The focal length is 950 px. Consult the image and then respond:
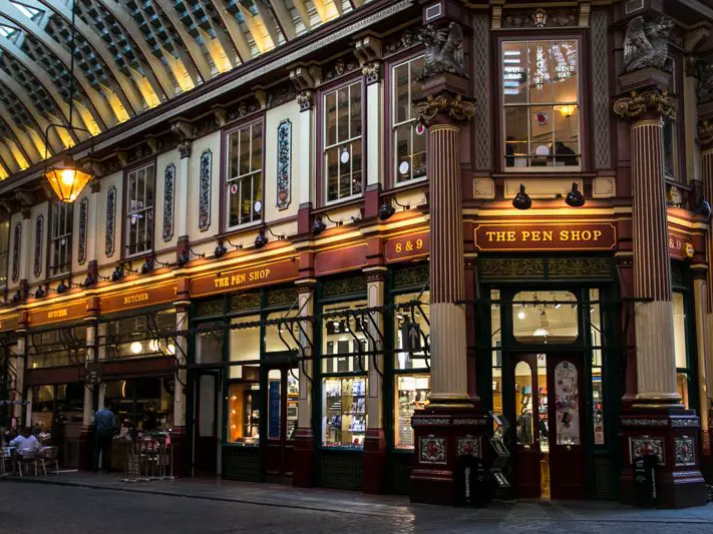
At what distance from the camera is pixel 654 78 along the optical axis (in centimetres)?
1628

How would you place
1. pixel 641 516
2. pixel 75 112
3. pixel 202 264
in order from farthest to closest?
pixel 75 112
pixel 202 264
pixel 641 516

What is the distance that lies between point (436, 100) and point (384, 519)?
284 inches

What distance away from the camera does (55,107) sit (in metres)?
28.5

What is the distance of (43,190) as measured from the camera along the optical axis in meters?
30.1

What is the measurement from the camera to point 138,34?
24.3 metres

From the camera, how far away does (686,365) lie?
57.7 feet

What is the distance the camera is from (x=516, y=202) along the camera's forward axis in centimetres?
1639

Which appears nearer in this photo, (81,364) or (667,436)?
(667,436)

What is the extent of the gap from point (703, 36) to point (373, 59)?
6.31 meters

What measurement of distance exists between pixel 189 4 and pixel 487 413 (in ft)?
41.5

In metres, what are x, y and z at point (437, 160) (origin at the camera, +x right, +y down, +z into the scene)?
(1.41, -1.85, 16.52)

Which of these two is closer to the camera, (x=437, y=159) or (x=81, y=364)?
(x=437, y=159)

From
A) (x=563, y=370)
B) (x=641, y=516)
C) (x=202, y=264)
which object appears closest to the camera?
(x=641, y=516)

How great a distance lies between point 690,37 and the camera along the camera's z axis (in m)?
18.2

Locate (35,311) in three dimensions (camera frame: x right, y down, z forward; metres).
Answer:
(-10.14, 1.39, 29.93)

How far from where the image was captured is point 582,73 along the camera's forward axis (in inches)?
671

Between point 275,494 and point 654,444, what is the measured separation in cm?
706

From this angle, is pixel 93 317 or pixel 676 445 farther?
pixel 93 317

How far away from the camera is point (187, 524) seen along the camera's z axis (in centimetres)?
1389

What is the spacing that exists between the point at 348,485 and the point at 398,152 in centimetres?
657

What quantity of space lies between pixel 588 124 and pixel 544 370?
443 centimetres

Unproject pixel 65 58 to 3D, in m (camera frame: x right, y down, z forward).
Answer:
(-8.05, -5.78, 26.23)
